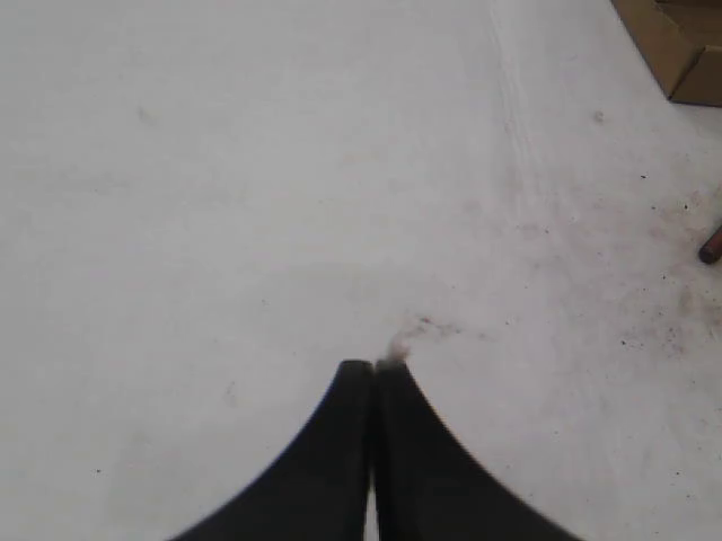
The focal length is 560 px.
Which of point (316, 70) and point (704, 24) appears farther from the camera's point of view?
point (704, 24)

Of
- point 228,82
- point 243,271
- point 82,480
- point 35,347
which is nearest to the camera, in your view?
point 82,480

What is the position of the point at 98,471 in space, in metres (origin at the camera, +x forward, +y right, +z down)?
(0.186, -0.087, 0.075)

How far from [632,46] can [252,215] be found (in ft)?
1.06

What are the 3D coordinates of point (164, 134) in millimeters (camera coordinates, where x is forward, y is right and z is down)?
(297, -105, -59)

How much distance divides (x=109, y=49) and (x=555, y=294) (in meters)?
0.29

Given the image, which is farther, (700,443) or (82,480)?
(700,443)

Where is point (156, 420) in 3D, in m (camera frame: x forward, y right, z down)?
(0.199, -0.073, 0.062)

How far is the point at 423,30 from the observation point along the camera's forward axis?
1.304 feet

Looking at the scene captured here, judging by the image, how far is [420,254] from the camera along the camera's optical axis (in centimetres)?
26.3

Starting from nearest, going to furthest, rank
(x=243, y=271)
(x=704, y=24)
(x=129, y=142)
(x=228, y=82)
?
(x=243, y=271) < (x=129, y=142) < (x=228, y=82) < (x=704, y=24)

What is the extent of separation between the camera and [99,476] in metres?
0.19

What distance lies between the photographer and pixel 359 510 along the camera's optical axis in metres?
0.07

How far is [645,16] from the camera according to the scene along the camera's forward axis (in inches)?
15.86

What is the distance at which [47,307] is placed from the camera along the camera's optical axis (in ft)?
0.73

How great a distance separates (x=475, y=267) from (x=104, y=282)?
163 millimetres

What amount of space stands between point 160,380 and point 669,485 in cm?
19.2

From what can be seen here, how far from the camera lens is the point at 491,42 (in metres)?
0.40

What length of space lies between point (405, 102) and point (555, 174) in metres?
0.10

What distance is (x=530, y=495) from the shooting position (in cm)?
19.8

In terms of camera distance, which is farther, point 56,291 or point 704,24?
point 704,24

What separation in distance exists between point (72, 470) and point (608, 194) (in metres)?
0.28

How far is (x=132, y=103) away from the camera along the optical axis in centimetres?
31.0
